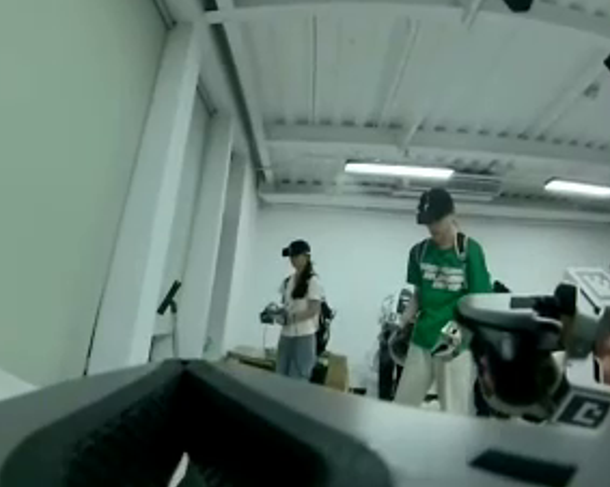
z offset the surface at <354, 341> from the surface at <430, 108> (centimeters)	92
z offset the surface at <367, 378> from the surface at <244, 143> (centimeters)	60
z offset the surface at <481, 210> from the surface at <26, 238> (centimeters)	312
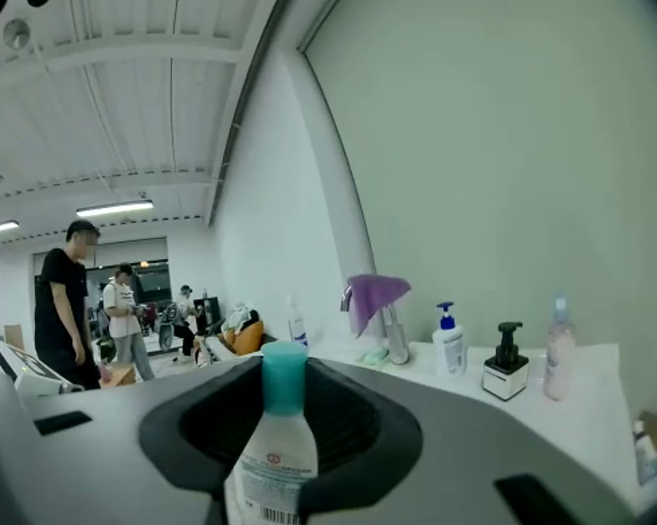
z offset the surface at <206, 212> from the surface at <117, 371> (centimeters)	239
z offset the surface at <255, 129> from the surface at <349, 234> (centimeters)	50
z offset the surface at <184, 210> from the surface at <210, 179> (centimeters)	80
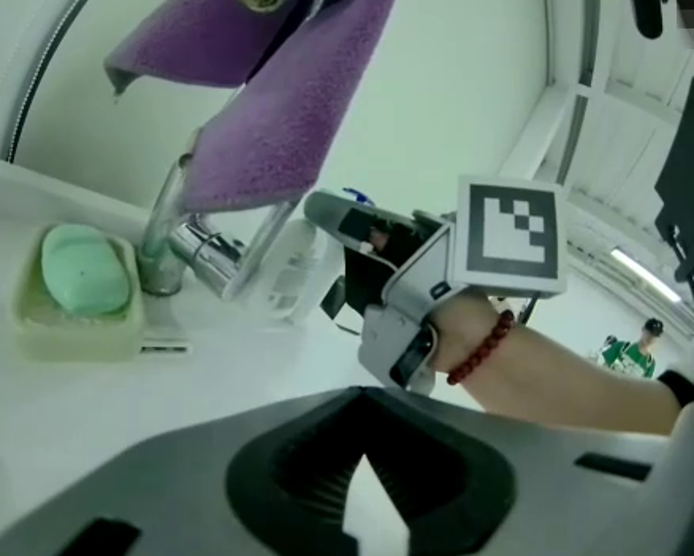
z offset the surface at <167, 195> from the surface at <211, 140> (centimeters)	7
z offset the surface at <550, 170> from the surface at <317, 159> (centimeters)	167
